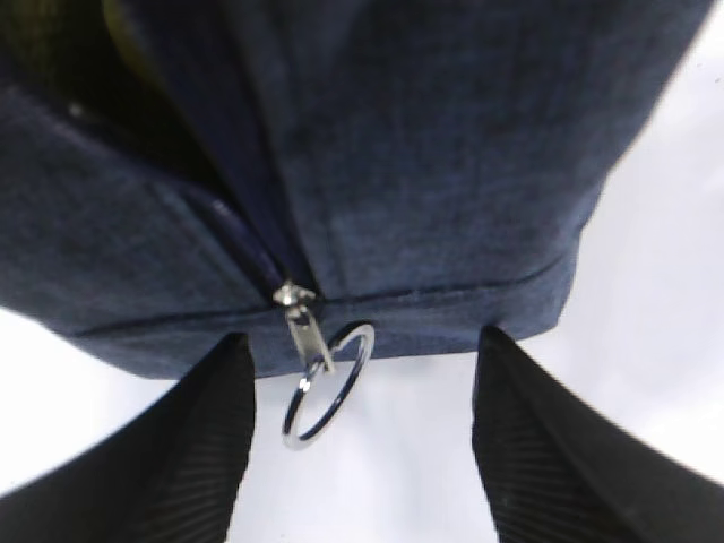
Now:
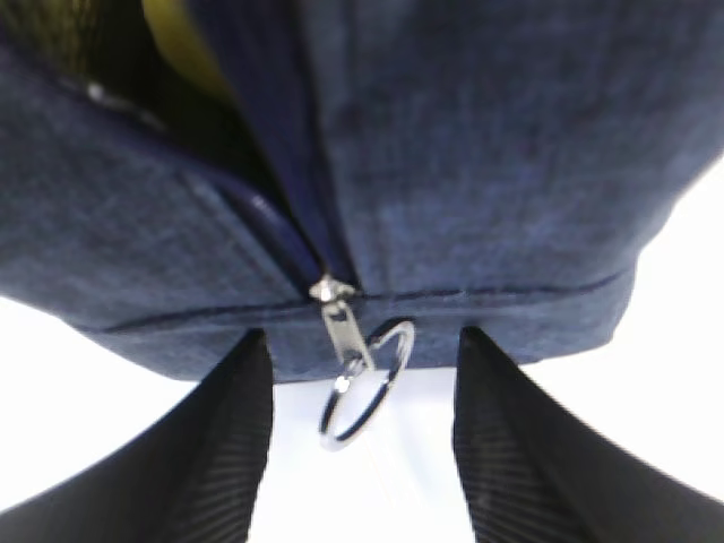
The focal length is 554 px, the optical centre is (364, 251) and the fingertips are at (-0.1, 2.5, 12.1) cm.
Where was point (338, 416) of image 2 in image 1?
[302, 416]
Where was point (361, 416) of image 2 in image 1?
[324, 416]
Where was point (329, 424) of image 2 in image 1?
[293, 424]
